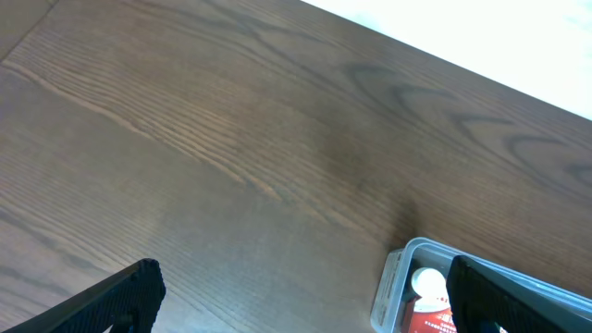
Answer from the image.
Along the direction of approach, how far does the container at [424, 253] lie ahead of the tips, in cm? Something like 20 cm.
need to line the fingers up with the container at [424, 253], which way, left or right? Going by the photo, right.
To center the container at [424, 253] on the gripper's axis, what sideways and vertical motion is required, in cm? It's 15 cm to the right and 17 cm down.
